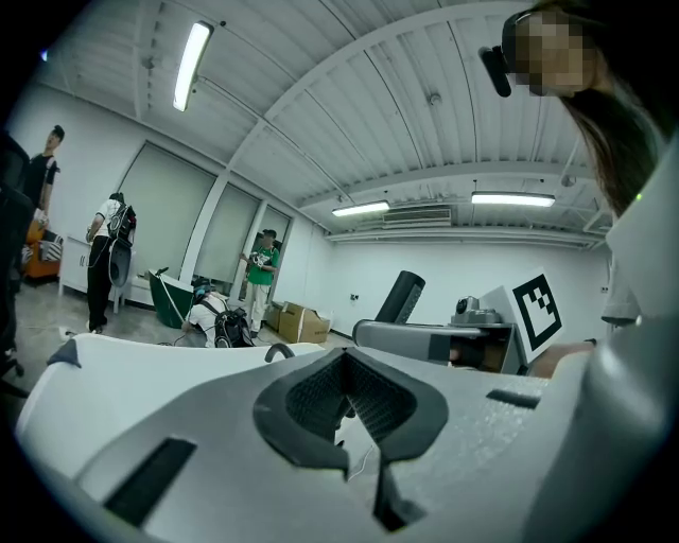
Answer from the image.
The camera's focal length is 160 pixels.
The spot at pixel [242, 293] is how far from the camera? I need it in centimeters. Approx. 303 centimeters.
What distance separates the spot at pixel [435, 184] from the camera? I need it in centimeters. Approx. 211 centimeters.
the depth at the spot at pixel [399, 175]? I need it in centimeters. Approx. 213 centimeters.
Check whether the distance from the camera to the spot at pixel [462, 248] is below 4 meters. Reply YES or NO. YES.
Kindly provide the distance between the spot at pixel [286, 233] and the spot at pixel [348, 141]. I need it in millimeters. Approx. 2529 millimeters.
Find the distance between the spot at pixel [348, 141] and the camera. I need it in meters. Approx. 1.78 meters.
